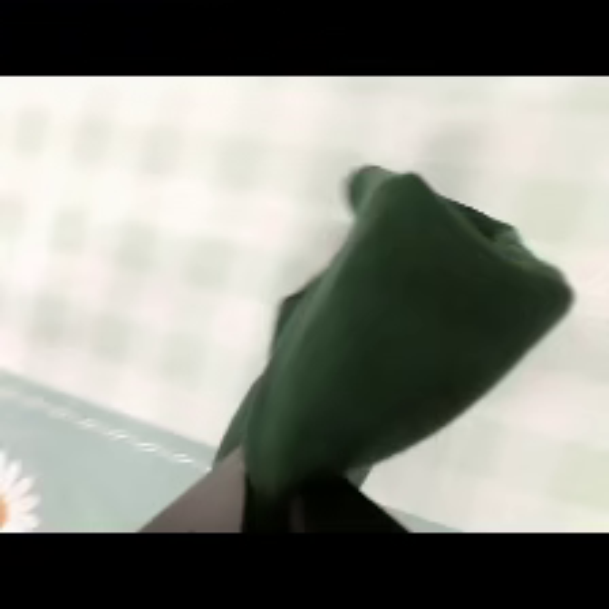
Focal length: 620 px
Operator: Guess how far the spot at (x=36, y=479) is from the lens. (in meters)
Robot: about 0.596 m
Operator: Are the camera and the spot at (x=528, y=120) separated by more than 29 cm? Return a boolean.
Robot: true
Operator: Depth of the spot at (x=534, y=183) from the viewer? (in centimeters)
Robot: about 40.3 cm
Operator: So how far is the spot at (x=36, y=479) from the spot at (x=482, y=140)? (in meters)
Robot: about 0.485 m
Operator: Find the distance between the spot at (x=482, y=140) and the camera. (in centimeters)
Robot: about 41.6 cm
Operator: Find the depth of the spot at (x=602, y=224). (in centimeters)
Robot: about 38.7 cm
